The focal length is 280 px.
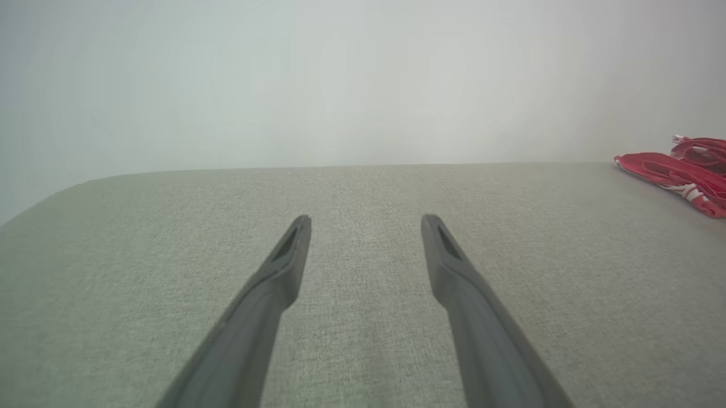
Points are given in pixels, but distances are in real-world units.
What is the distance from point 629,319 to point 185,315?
314 millimetres

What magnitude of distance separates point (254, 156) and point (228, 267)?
36.8 centimetres

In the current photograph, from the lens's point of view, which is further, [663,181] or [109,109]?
[109,109]

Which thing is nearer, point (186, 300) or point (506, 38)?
point (186, 300)

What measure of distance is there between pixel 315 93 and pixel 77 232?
0.39 meters

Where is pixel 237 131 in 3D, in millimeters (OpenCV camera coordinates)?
(-231, -156, 500)

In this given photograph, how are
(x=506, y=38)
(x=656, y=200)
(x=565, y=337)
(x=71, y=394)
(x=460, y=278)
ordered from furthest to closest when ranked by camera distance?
(x=506, y=38) → (x=656, y=200) → (x=565, y=337) → (x=71, y=394) → (x=460, y=278)

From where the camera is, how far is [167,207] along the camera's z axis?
0.28 m

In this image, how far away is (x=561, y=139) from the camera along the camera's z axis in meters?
0.63

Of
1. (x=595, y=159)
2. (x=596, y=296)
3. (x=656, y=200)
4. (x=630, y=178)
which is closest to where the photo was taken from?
(x=596, y=296)

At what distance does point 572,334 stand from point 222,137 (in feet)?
1.84

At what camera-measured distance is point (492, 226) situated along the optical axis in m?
0.27

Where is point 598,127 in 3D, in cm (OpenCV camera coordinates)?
(55.9, -21.0, 63.2)

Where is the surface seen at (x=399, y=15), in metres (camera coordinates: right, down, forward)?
(0.059, -0.338, 0.452)

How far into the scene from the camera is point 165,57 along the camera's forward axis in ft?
1.39

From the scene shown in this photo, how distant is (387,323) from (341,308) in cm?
3.3

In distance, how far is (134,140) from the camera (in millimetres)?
475

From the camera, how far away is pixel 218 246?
0.23m

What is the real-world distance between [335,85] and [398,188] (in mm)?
272

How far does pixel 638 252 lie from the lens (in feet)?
0.83

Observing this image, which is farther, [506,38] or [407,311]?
[506,38]

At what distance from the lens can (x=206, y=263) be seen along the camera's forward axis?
8.52 inches

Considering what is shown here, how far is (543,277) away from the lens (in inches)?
8.62
